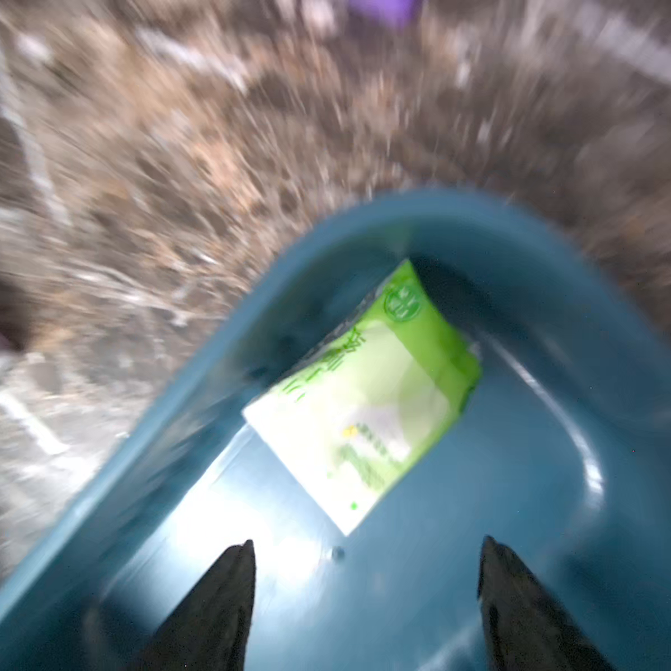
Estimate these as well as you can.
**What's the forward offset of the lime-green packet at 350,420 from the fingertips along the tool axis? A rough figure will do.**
Approximately 4 cm.

